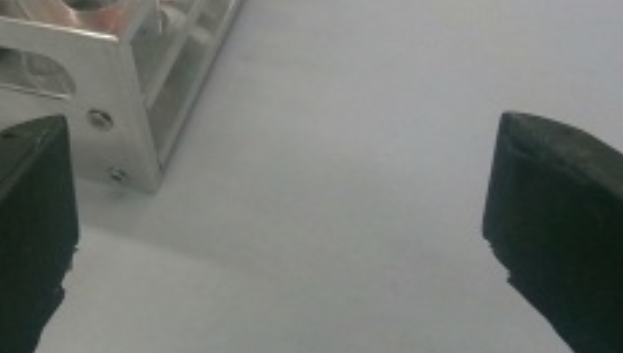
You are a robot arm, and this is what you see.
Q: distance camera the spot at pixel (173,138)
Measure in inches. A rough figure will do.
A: Approximately 8 inches
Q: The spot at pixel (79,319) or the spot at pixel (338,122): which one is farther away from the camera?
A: The spot at pixel (338,122)
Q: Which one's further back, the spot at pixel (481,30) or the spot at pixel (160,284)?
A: The spot at pixel (481,30)
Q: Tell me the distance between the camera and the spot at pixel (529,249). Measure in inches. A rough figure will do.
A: Approximately 4 inches
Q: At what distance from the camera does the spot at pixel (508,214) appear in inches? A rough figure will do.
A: Approximately 4 inches
